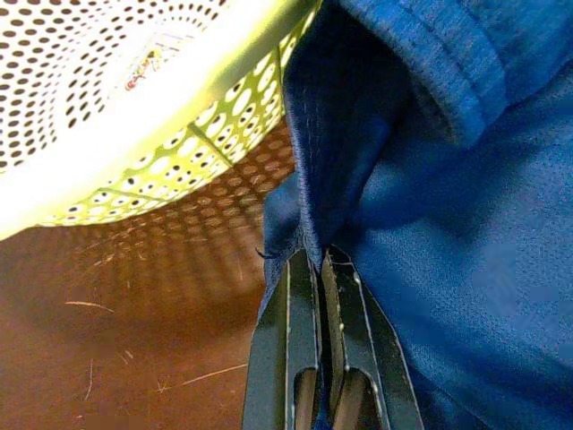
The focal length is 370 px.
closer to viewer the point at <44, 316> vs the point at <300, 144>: point at <300, 144>
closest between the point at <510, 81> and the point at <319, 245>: point at <510, 81>
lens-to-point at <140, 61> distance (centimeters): 23.2
